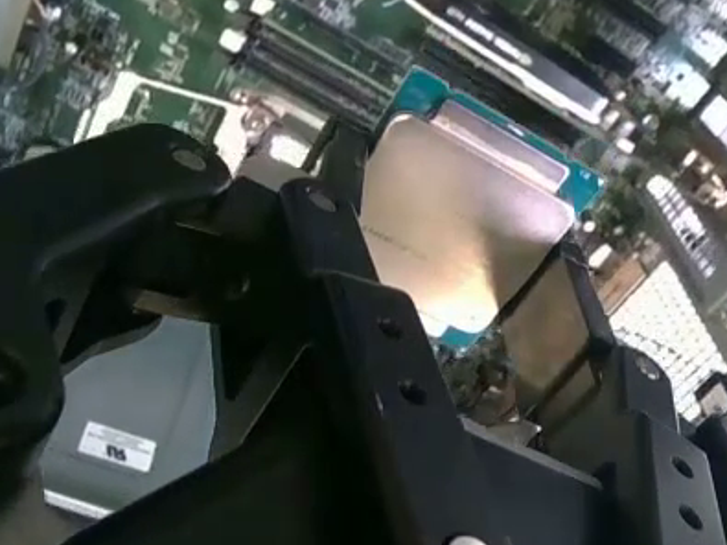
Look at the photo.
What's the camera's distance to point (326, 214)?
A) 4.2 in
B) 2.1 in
A
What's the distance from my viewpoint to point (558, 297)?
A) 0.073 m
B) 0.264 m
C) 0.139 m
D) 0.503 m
C
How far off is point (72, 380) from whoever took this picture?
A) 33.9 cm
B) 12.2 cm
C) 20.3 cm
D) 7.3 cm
A
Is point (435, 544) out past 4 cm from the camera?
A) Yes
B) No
A
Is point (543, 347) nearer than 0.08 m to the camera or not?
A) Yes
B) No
B
